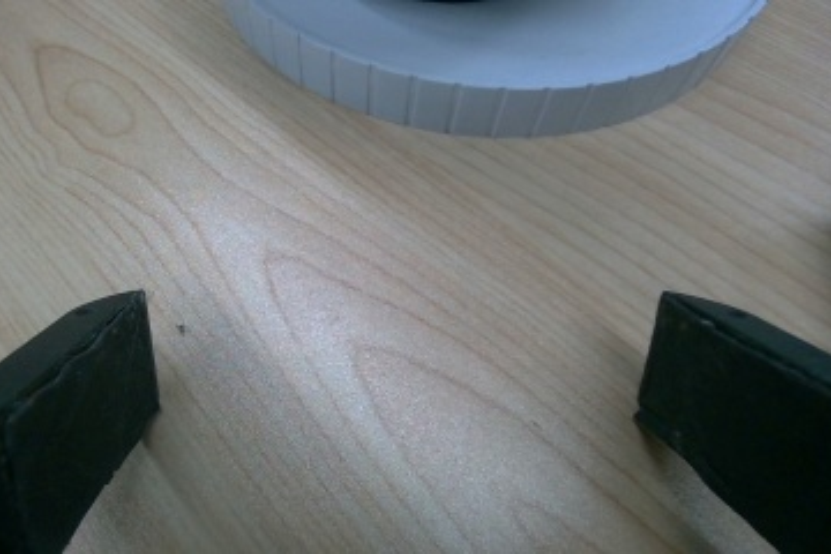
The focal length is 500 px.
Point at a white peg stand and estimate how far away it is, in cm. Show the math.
Location: (490, 68)
Edge pixels: (278, 68), (712, 68)
Span in the image = 712 − 278 = 434 px
Real span ≈ 11.2 cm
Distance = focal length × real span ÷ span in the image = 500 × 11.2 ÷ 434 = 12.9 cm
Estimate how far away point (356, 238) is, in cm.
11.2
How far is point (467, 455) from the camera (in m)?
0.091
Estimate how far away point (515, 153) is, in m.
0.123
